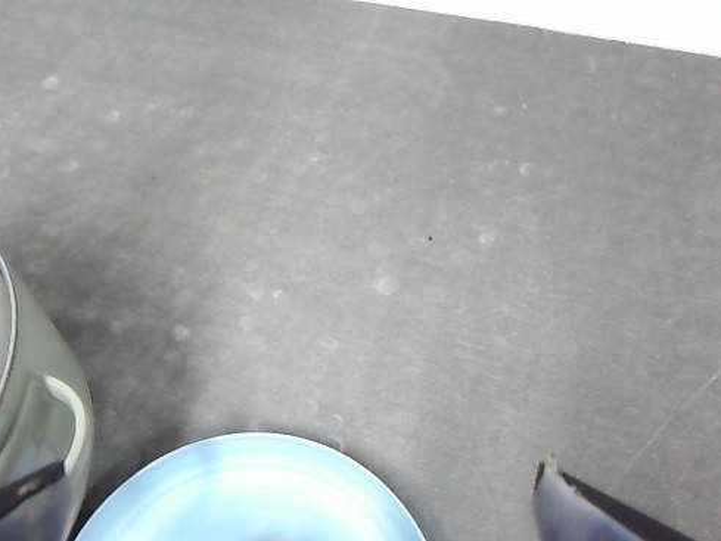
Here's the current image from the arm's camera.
Q: If we want the gripper closer to the blue plate at column 249, row 490, do we nudge it right or left?
A: left
Q: If the gripper moves 140 mm straight forward, do its fingertips undershoot the position level with the blue plate at column 249, row 490?
A: Yes
Q: Quick one: down or up in the image to get the gripper lined up with the blue plate at column 249, row 490?
A: down
